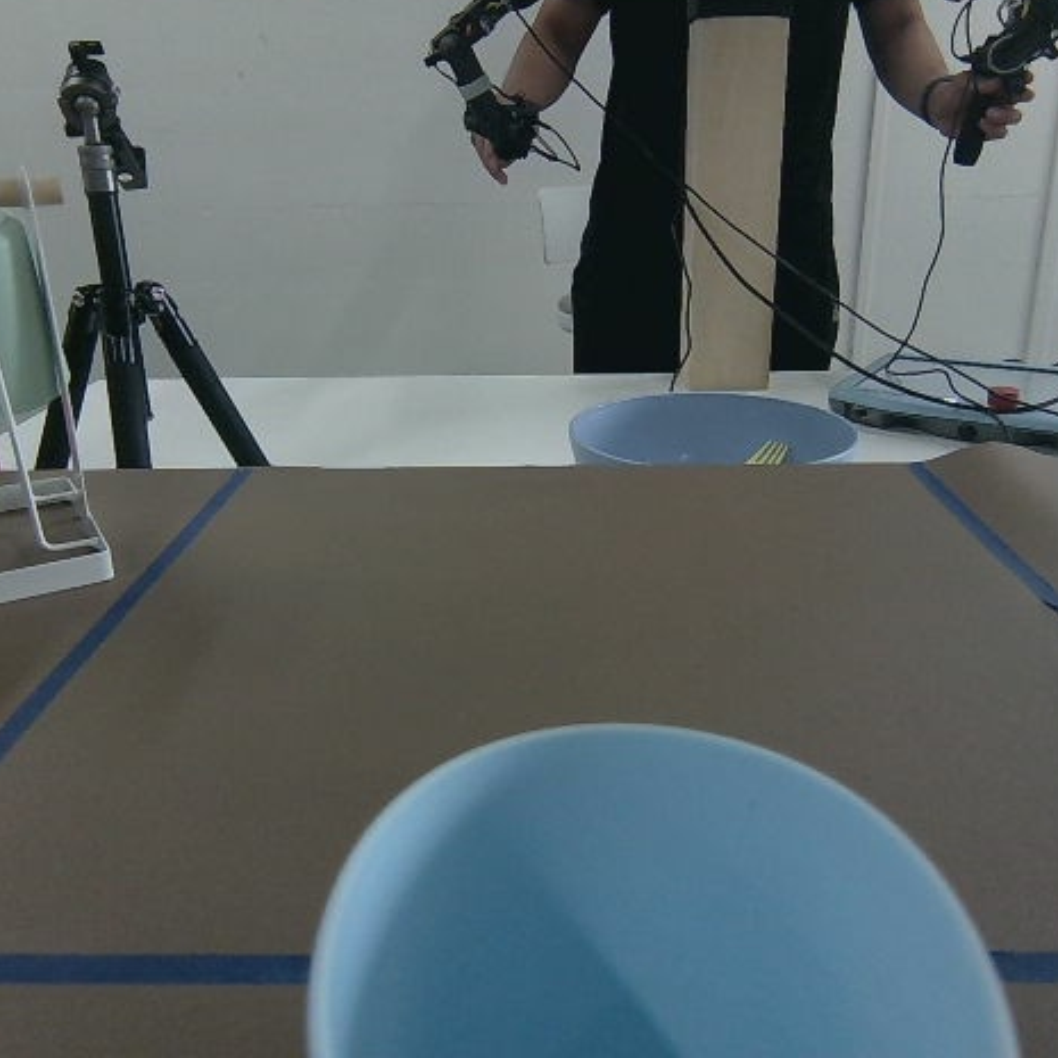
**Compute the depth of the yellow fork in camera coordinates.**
about 78.6 cm

